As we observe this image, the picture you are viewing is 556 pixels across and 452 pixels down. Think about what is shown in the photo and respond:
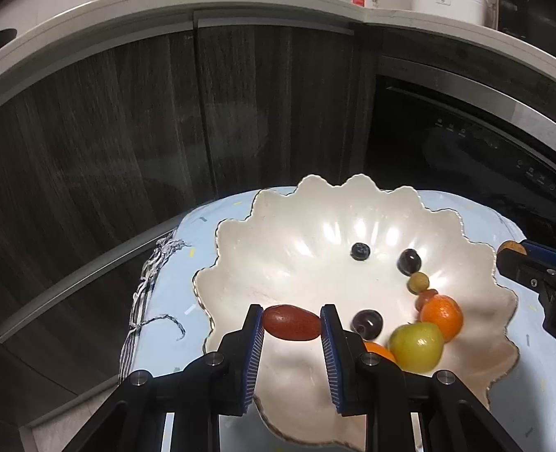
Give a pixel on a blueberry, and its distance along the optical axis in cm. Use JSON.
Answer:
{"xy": [360, 251], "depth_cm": 26.6}

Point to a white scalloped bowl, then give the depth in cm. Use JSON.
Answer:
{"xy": [295, 231], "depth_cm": 27.4}

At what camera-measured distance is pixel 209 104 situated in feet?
1.178

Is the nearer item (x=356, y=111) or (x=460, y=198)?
(x=460, y=198)

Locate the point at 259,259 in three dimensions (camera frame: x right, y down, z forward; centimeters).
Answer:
(-1.8, 3.2, 24.6)

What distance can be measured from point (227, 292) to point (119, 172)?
27.0 cm

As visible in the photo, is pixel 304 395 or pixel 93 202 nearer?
pixel 304 395

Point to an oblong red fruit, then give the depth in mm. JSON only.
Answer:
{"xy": [291, 328], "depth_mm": 106}

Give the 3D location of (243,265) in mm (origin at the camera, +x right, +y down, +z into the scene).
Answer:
(-32, 37, 231)

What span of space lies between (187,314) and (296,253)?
13.0 cm

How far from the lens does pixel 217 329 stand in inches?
6.38

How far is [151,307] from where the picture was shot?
0.743ft

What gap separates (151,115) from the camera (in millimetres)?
312

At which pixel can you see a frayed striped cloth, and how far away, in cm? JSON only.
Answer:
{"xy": [147, 280], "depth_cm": 25.2}

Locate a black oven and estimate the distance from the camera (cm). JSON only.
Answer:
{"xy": [480, 144], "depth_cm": 35.9}

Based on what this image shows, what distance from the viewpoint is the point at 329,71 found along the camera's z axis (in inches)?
18.12

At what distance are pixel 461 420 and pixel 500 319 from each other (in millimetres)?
182

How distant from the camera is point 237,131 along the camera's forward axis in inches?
16.45

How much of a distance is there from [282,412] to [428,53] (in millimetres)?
603

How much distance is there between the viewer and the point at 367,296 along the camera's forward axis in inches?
9.29

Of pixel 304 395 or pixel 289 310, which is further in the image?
pixel 304 395

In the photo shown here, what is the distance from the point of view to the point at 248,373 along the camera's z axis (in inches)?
2.96

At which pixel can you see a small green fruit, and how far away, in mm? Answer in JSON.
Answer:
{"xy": [419, 282], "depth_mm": 224}
